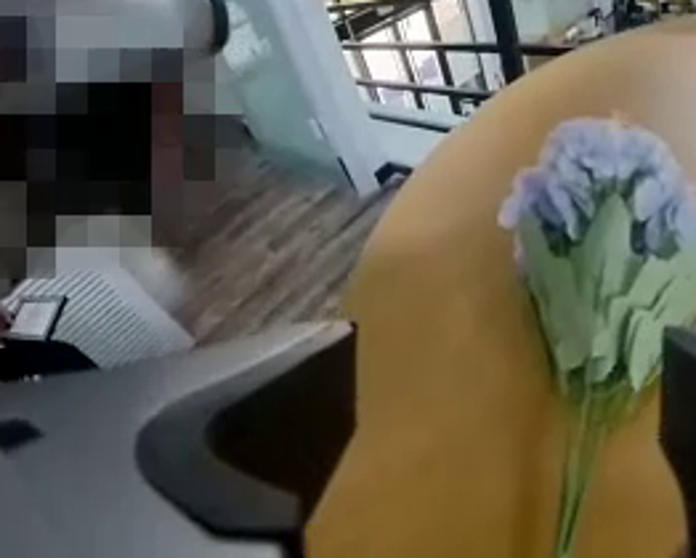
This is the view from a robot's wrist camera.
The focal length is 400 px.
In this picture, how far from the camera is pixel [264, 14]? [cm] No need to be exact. 124 centimeters
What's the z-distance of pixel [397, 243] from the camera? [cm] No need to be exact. 34 centimeters
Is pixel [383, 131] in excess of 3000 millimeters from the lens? Nope
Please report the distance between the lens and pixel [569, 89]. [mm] 367 millimeters
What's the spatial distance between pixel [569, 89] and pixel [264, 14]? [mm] 1240 millimeters
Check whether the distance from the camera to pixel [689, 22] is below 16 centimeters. Nope
